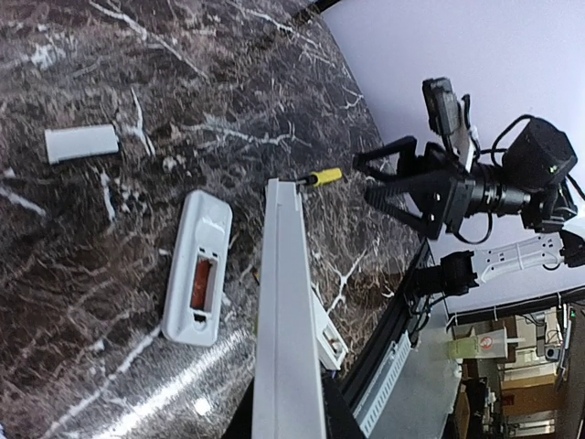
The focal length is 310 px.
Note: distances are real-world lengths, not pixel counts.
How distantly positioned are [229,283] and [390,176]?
20.8 cm

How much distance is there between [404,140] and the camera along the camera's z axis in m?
0.331

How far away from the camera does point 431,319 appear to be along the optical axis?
28.00 inches

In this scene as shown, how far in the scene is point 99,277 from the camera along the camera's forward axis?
200 millimetres

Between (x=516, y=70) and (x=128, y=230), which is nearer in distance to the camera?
(x=128, y=230)

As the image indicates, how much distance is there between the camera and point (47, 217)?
17.9 cm

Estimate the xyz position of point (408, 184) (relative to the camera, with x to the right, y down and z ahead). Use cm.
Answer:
(10.7, -3.2, 25.7)

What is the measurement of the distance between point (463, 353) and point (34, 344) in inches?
38.04

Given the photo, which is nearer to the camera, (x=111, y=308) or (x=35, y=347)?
(x=35, y=347)

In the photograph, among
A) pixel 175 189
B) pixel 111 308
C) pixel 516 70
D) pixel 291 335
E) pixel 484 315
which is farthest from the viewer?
pixel 484 315

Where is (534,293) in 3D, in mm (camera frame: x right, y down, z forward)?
(707, 205, 676)

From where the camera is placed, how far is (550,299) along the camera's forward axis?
0.637 metres

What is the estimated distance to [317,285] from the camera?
394mm

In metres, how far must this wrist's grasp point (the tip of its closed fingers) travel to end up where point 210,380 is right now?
0.188

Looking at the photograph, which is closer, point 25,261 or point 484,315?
point 25,261

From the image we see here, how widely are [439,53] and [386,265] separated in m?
0.556

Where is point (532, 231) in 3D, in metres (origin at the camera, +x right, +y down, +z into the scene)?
(0.650, 0.029, 0.644)

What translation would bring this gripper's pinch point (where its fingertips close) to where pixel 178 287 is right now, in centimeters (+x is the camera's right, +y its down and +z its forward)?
(-8.5, -0.2, 13.9)

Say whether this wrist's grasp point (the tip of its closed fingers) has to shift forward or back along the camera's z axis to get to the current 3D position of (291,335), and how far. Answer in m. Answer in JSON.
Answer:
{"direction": "back", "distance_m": 0.018}

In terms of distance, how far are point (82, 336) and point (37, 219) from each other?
0.286 feet

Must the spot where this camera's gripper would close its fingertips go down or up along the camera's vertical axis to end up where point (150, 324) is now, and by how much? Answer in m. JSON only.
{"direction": "down", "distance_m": 0.027}

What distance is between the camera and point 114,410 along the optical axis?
0.578 feet

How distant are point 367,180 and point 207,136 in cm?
37.7

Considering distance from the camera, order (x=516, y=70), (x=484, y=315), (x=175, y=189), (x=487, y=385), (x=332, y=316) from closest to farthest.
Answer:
(x=175, y=189), (x=332, y=316), (x=516, y=70), (x=484, y=315), (x=487, y=385)

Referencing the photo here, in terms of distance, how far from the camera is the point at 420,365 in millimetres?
595

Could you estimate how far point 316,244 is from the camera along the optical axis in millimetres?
415

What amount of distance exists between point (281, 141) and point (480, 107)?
0.569 meters
